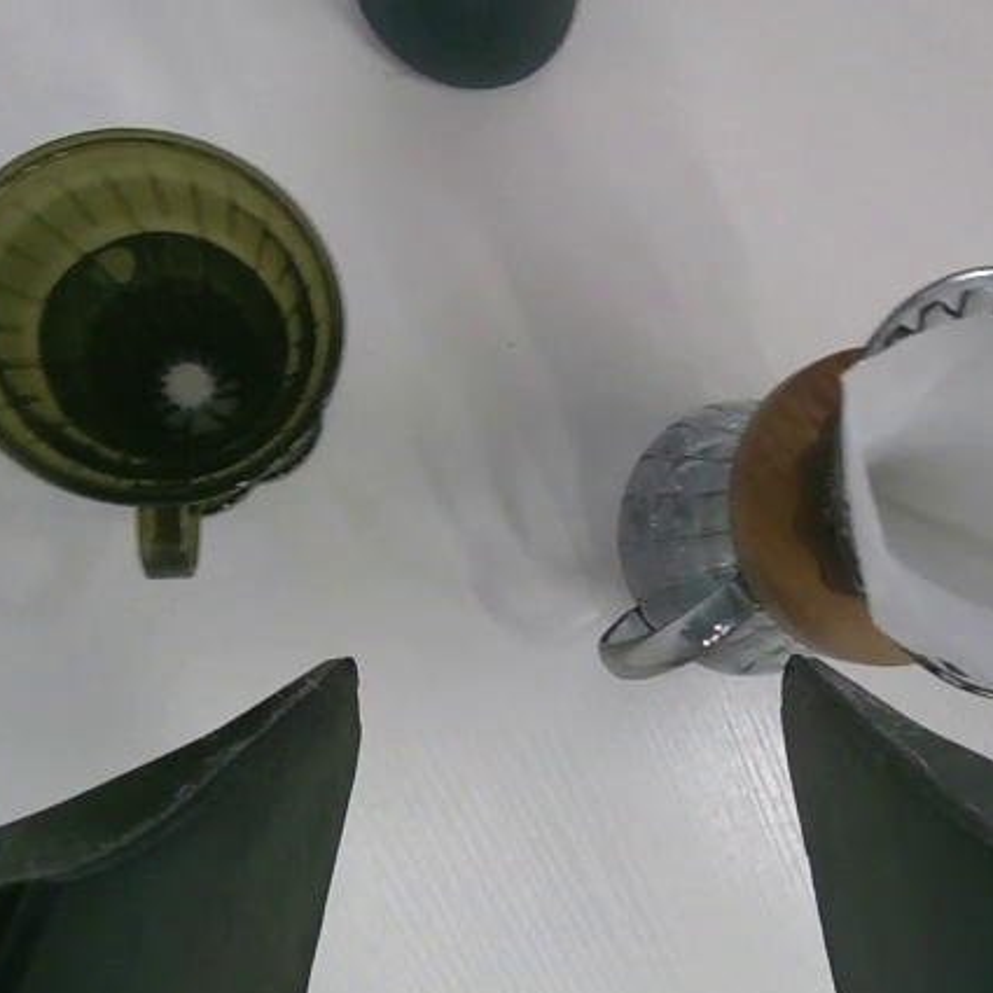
Along the approach axis, how far is the cup near (139, 309) ahead of the jaws? [centimetres]
Answer: 17.4 centimeters
If I wanted my jaws lined up with the cup near (139, 309), how far would I slide sideways? [centimetres]
Answer: left: 14.3 centimeters
